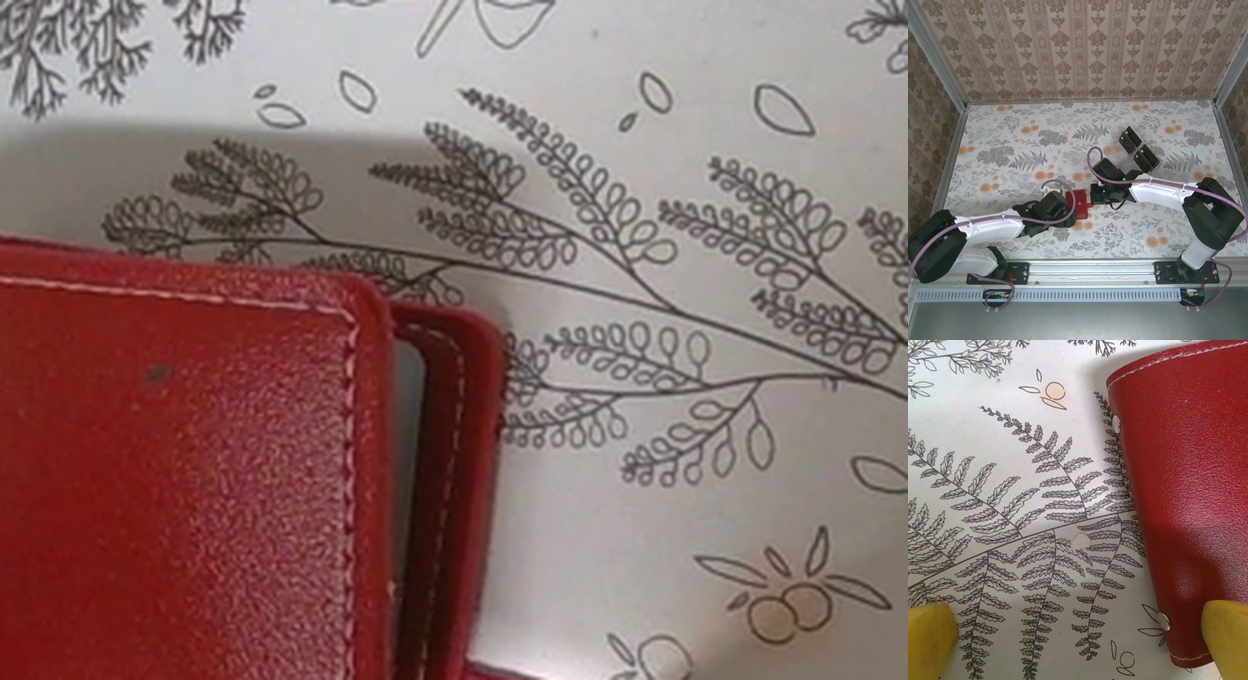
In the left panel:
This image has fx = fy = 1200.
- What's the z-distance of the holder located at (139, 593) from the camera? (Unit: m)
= 0.127
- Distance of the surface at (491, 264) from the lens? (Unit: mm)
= 131
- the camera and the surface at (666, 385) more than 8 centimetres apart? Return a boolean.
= true
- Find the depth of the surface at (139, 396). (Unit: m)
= 0.124
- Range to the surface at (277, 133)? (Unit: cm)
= 14.2
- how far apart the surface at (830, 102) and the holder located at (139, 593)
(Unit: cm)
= 8.6
